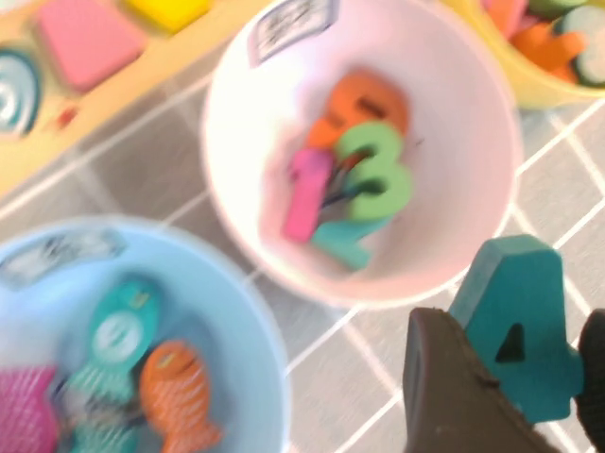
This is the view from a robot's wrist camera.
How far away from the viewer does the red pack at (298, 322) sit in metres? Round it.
I can't spot any red pack.
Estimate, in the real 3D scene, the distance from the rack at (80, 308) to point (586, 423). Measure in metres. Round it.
This image doesn't seem to have a rack in it.
Point to the pale pink bowl.
(455, 124)
Locate a light blue bowl and estimate the distance from the camera (metres).
(236, 310), 0.20 metres
